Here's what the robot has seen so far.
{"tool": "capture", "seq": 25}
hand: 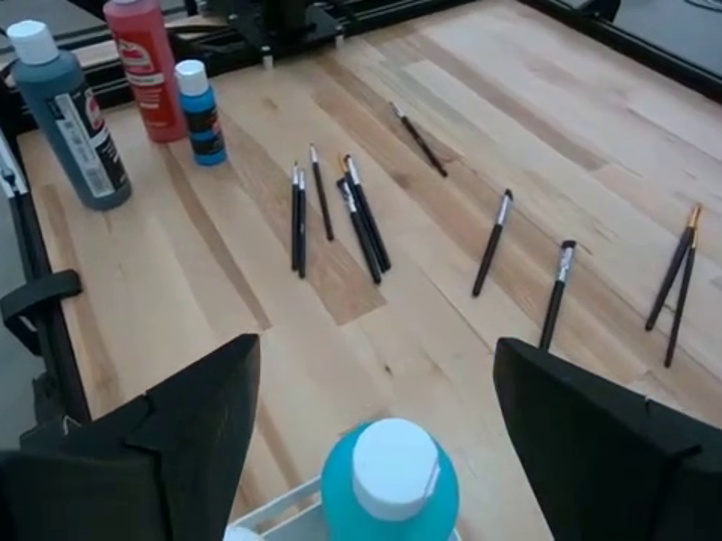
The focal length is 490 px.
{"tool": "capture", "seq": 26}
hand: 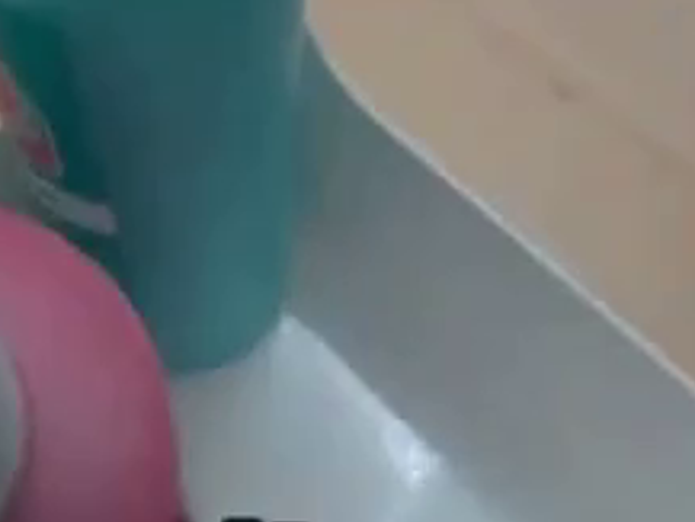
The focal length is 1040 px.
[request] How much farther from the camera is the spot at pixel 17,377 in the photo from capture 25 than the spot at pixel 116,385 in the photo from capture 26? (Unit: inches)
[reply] 45.1 inches
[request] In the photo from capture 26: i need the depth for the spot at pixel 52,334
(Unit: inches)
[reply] roughly 3.1 inches
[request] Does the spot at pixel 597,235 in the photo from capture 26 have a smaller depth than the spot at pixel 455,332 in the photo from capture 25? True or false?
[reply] true
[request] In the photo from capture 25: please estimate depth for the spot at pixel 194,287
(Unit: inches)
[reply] roughly 15.7 inches
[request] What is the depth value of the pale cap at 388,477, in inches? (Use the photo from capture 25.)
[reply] roughly 5.9 inches
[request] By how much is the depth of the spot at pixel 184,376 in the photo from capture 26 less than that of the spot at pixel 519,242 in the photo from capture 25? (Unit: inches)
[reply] 8.4 inches
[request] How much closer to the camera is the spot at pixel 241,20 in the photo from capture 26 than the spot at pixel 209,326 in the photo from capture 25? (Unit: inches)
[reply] 9.7 inches
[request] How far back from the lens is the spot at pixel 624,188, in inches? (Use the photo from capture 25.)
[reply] roughly 19.3 inches
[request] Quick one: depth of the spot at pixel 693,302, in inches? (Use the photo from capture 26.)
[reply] roughly 9.8 inches
